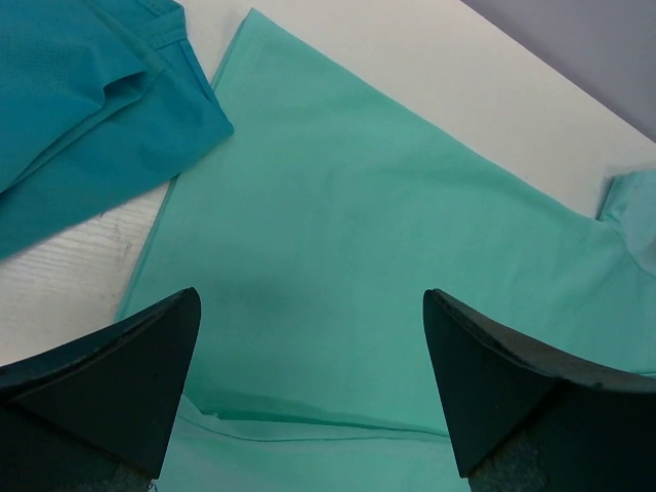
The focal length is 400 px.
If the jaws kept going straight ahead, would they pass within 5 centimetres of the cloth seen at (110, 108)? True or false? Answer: false
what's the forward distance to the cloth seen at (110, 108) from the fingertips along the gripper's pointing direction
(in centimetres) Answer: Around 9.0 centimetres forward.
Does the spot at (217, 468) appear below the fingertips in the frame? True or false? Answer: True.
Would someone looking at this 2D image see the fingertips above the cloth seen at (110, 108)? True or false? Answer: False.
